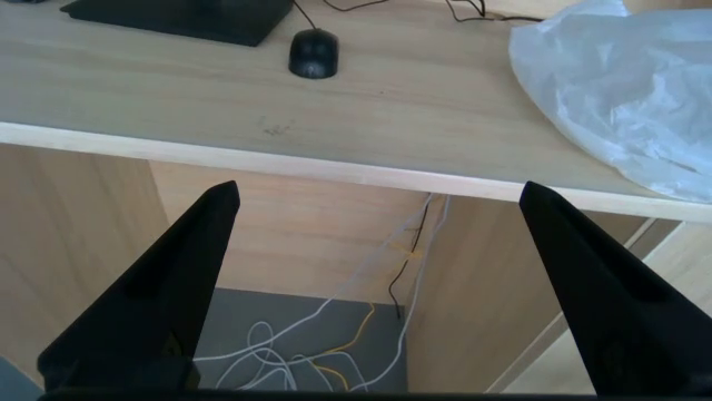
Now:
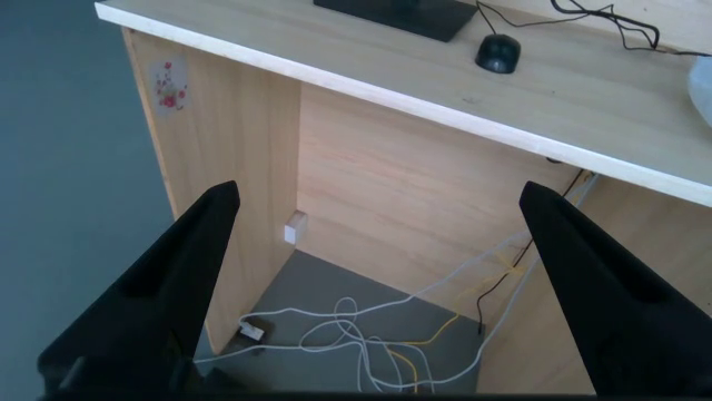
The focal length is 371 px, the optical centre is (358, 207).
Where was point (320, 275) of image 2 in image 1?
[225, 306]
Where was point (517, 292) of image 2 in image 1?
[423, 272]
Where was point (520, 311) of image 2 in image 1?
[428, 291]
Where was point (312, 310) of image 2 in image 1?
[222, 347]
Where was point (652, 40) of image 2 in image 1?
[479, 8]
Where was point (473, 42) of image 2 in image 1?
[285, 41]
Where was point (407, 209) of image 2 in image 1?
[296, 218]
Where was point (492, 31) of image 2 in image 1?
[309, 24]
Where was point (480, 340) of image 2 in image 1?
[401, 324]
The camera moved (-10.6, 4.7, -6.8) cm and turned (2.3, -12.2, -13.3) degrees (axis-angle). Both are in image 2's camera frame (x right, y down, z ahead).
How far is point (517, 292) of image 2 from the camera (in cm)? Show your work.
In image 1: (423, 272)
Lens distortion: small
Without the rotation = (423, 272) rotated by (-2.3, 12.2, 13.3) degrees = (489, 315)
Shift in x = 489 - 517 = -28 px
Pixels from centre = 489 - 358 = 131 px
Depth = (focal length × move right - pixels from centre × move ahead) / shift = (371 × (-10.6) - 131 × (-6.8)) / (-28) = (-3932.6 - (-890.8)) / (-28) = -3041.8 / (-28) = 108.6 cm
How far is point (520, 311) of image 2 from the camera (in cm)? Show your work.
In image 1: (428, 291)
Lens distortion: small
Without the rotation = (428, 291) rotated by (-2.3, 12.2, 13.3) degrees = (490, 337)
Shift in x = 490 - 520 = -30 px
Pixels from centre = 490 - 358 = 132 px
Depth = (focal length × move right - pixels from centre × move ahead) / shift = (371 × (-10.6) - 132 × (-6.8)) / (-30) = (-3932.6 - (-897.6)) / (-30) = -3035 / (-30) = 101.2 cm
